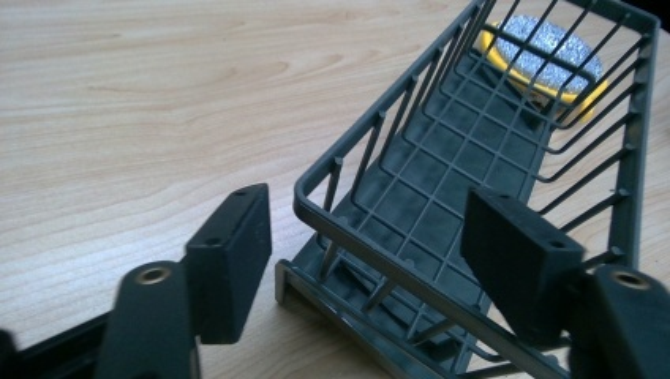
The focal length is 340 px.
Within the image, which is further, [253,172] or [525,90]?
[525,90]

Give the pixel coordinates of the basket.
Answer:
(474, 135)

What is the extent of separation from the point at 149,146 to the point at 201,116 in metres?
0.040

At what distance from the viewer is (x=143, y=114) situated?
8.98 inches

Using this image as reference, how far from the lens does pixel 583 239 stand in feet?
0.768

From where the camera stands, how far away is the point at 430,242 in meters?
0.208

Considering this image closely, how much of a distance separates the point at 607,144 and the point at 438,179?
0.604 feet

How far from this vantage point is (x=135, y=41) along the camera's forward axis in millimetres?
265

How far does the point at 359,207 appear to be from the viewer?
20.9 cm

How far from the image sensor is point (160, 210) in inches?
7.63

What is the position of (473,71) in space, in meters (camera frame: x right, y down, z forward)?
(0.115, -0.098, 0.285)

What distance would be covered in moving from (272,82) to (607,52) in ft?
1.299

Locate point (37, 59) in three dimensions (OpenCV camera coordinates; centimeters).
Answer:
(-20.8, -9.1, 23.8)

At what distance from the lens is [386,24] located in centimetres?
34.1

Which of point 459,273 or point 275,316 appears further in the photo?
point 459,273

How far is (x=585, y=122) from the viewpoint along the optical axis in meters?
0.309

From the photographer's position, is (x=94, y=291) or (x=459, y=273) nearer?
(x=94, y=291)

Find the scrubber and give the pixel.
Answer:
[545, 48]

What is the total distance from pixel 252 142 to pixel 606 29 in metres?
0.479
